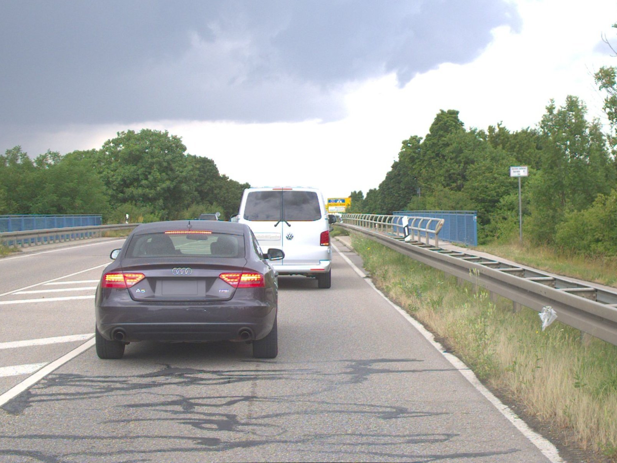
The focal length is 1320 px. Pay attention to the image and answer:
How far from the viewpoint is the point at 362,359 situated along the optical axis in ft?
44.6

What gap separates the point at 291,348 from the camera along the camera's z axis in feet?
47.7

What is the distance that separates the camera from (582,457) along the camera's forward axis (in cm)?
818

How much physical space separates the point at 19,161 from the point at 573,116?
141ft

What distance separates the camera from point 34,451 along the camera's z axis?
846 centimetres

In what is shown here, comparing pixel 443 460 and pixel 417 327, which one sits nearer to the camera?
pixel 443 460

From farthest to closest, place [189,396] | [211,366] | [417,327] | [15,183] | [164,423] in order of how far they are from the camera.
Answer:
[15,183] → [417,327] → [211,366] → [189,396] → [164,423]

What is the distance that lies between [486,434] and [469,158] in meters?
70.7

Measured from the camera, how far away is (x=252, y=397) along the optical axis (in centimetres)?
1090

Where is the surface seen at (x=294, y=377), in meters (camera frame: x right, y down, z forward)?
(-0.12, 1.32, 12.04)

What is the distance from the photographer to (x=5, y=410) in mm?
10092

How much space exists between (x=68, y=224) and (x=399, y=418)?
53.6 m

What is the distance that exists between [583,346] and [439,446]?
4.09 m

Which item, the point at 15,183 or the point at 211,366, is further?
the point at 15,183

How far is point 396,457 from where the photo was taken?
824 centimetres

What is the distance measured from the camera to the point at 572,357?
11.6 meters

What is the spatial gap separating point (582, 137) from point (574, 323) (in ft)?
93.4

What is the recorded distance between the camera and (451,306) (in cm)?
1750

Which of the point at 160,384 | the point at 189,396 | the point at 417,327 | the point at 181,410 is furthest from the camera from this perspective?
the point at 417,327

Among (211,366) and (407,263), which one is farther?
(407,263)

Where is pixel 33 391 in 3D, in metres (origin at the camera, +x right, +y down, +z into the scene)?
(-2.32, 1.34, 11.15)

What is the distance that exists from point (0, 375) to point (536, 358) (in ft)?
15.9

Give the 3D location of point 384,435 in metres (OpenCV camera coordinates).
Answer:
(0.52, 1.38, 9.02)
